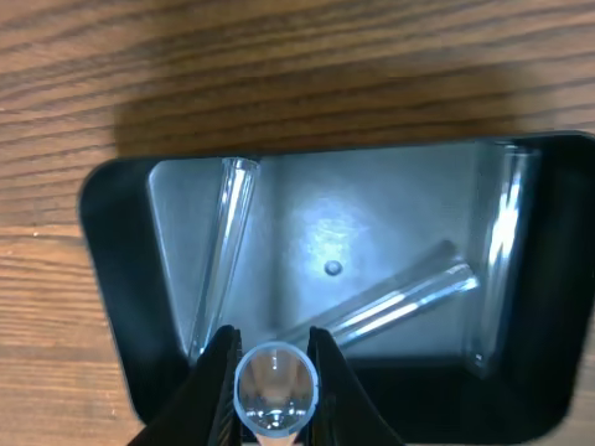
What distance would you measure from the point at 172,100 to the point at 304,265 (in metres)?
0.093

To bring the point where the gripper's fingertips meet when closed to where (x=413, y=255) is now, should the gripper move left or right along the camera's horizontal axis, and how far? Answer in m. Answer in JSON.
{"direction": "right", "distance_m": 0.058}

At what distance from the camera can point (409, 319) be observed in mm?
198

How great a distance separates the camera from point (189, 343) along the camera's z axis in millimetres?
207

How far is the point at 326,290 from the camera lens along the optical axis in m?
0.195

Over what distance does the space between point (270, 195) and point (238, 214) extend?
0.057ft

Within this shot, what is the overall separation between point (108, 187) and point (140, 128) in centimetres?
3.0

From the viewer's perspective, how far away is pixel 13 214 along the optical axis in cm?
18.8

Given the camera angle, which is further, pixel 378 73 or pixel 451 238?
pixel 451 238

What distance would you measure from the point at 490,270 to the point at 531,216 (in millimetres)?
29

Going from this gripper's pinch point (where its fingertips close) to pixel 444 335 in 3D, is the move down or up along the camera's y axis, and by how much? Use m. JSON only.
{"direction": "down", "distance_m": 0.023}

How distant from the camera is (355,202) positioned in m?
0.180

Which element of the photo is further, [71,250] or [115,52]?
[71,250]

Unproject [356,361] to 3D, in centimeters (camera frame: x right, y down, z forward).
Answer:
(3.0, 7.0, 20.8)

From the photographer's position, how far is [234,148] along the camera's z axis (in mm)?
171

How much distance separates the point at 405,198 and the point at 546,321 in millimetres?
77

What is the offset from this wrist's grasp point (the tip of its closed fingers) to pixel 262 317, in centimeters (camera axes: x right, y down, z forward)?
(-1.2, 1.6, 10.2)

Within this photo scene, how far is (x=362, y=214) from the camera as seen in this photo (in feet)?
0.596

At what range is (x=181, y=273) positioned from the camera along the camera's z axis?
193 mm

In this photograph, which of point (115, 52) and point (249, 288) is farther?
point (249, 288)

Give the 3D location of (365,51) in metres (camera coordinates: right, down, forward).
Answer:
(0.026, -0.066, 0.158)

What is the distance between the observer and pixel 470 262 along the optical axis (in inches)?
7.36

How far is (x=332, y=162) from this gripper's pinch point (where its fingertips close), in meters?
0.097

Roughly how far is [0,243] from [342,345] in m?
0.179

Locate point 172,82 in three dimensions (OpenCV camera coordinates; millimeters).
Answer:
(-51, -57, 163)
